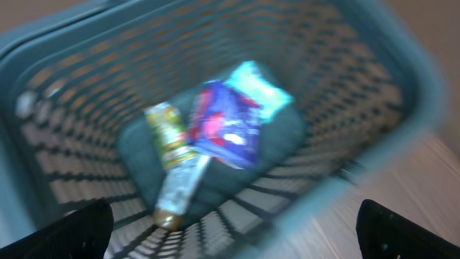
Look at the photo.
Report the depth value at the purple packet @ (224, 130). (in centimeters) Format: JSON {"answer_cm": 40.2}
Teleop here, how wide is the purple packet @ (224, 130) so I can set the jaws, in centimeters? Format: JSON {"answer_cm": 12.7}
